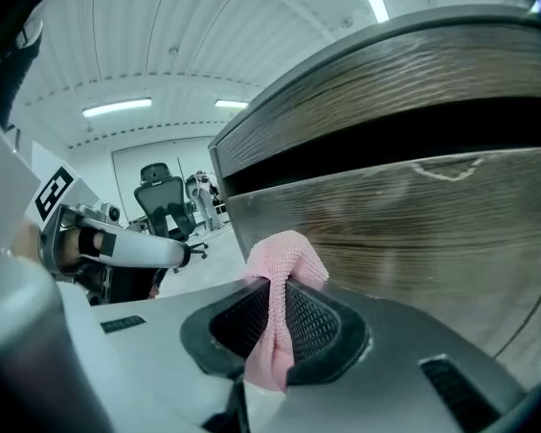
The distance of the pink cloth seen at <285, 257> from the spot at <329, 91> is about 123 mm.
The pink cloth seen at <285, 257> sits 103 mm from the camera.
The spot at <200, 263> and the spot at <311, 90> are 1773 mm apart.
From the camera's viewpoint, the closer of the spot at <207, 178> and the spot at <311, 90> is the spot at <311, 90>.
The real-world distance between the spot at <255, 156> and the spot at <207, 178> is approximately 2757 mm.
